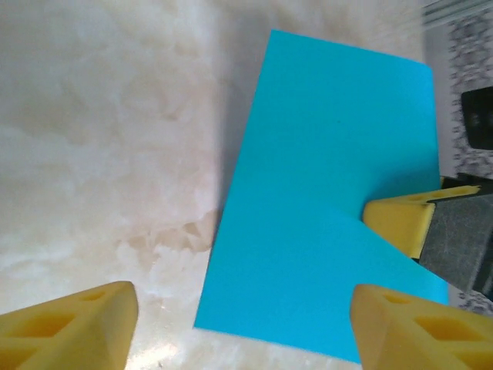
the blue paper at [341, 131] lateral side vs the fingertips = right
the blue paper offset from the gripper tips along pointing direction = 5 inches
